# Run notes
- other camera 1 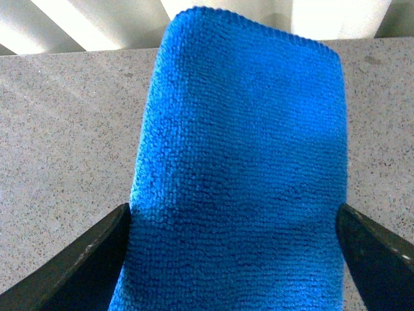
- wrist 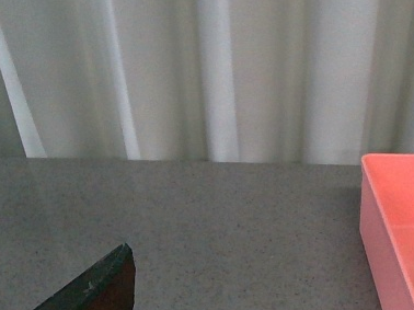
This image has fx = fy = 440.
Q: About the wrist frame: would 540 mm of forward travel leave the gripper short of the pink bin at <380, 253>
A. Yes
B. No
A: B
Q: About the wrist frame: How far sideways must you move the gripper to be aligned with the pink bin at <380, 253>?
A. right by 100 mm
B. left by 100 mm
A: A
